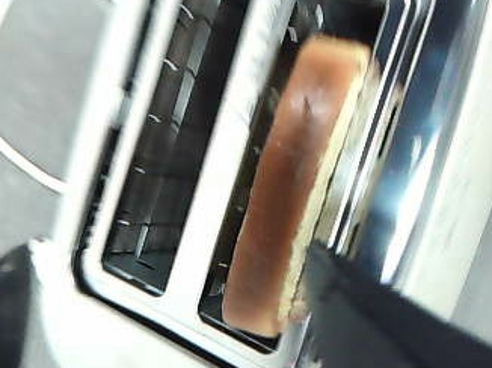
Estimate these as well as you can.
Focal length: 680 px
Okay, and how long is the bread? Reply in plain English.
About 4.3 inches, I think.
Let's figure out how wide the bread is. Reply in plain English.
About 1.0 inches across.
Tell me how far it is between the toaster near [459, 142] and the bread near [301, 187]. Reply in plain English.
2.8 inches
